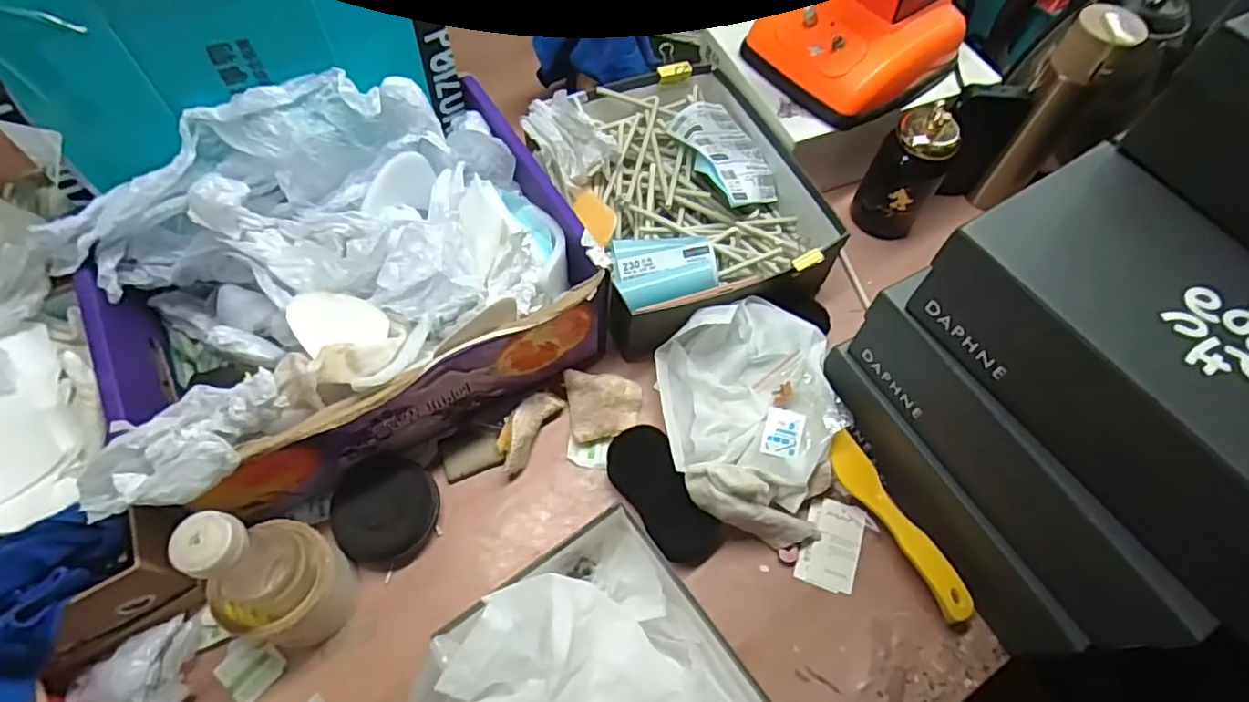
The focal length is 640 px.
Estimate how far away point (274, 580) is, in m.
0.441
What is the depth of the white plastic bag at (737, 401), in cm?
61.0
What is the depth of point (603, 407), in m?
0.625
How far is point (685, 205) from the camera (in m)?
0.654
